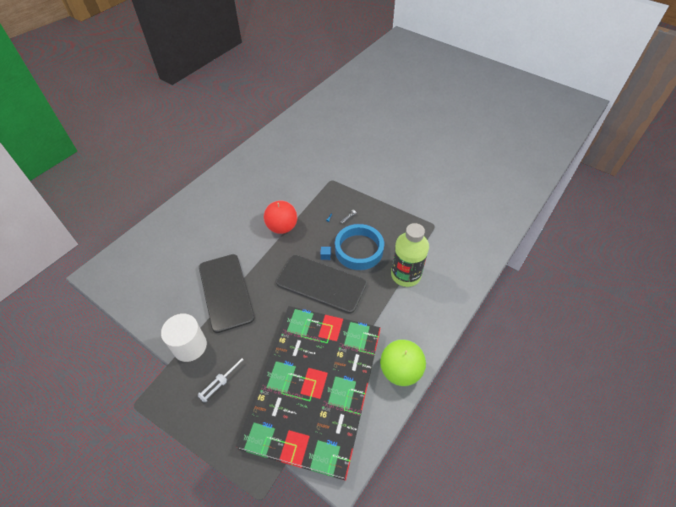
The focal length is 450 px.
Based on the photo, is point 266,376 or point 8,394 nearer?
point 266,376

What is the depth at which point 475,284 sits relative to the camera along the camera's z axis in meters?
0.83

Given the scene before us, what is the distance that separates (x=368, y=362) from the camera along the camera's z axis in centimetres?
72.2

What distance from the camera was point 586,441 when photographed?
140.0 cm

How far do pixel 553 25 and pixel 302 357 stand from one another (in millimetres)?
1027

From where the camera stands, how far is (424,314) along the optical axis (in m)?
0.80

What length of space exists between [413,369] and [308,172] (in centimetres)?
51.8

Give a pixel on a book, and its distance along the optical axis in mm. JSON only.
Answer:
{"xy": [312, 393], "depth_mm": 693}

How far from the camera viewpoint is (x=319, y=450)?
2.113ft

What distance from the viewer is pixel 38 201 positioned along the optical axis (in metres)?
1.63

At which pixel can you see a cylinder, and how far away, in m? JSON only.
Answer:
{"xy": [183, 337], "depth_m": 0.703}

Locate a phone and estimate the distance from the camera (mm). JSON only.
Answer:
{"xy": [226, 293], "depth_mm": 810}

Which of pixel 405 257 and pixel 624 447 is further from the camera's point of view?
pixel 624 447

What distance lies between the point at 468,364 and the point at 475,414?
0.553 ft

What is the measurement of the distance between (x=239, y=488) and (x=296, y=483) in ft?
0.55

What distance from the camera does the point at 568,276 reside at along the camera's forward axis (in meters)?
1.76

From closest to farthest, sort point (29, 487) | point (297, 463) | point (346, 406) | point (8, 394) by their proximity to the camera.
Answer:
1. point (297, 463)
2. point (346, 406)
3. point (29, 487)
4. point (8, 394)

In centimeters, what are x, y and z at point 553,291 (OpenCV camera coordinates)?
(82.3, 14.7, 172.1)

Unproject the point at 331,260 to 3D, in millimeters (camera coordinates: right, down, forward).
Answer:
(-12, 14, 863)

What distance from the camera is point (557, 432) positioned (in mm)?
1417
